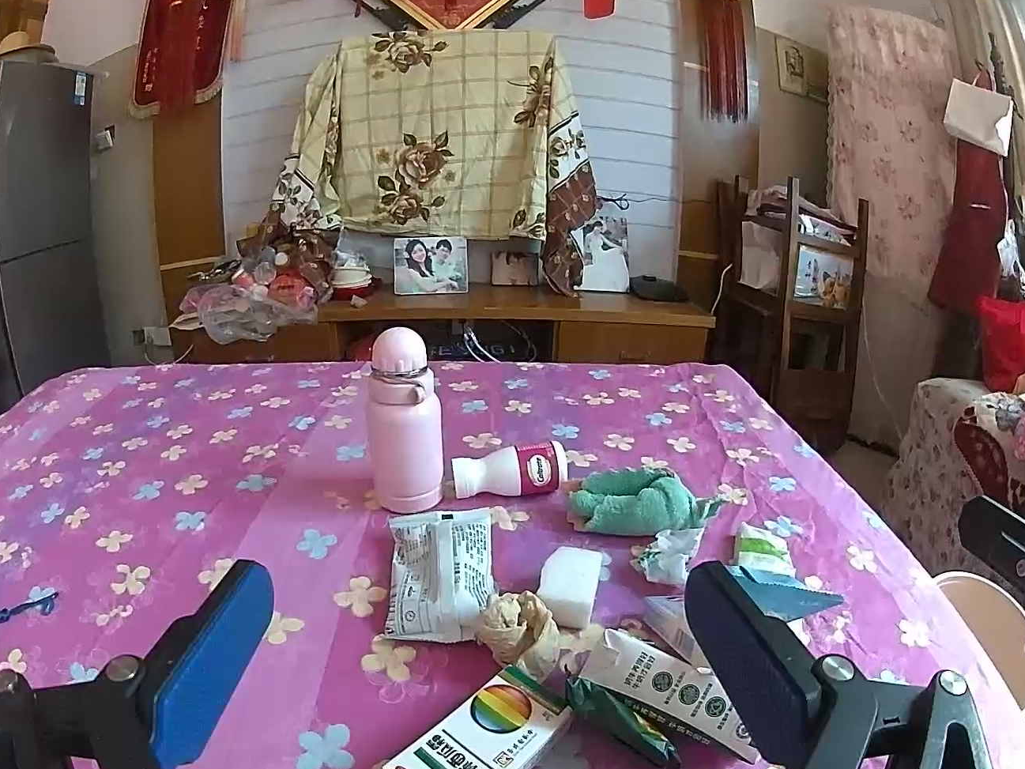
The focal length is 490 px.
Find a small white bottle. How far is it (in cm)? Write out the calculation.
Position in the image: (513, 468)
Opposite edges: (452, 479), (568, 465)
Apparent span = √((568 − 452)² + (479 − 465)²) = 117 px
Physical span ≈ 11.0 cm
Distance from the camera = focal length × physical span ÷ apparent span = 490 × 11.0 ÷ 117 = 46.1 cm
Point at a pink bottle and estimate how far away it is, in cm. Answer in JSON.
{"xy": [401, 427], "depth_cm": 41.0}
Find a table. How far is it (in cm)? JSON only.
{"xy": [106, 468], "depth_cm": 50.0}
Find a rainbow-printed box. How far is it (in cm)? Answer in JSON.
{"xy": [476, 752], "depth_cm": 21.1}
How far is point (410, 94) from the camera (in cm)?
131.4
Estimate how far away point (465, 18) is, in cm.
127.7
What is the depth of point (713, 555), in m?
0.384
